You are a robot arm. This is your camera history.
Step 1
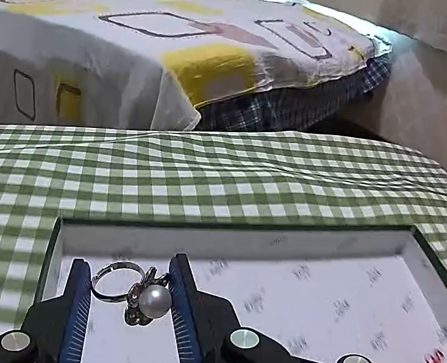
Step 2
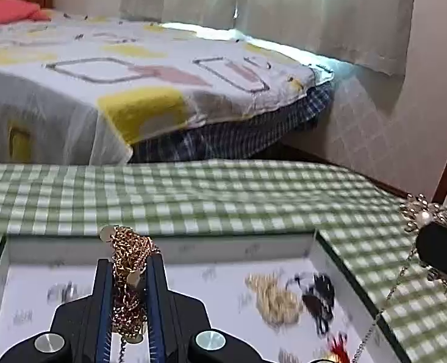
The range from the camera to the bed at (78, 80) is 0.681 m.
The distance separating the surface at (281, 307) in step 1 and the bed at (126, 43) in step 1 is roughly 0.464 m.
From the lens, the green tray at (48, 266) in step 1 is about 0.223 m away.
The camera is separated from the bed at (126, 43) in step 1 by 0.553 m.
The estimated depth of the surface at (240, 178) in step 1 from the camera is 0.398 m.
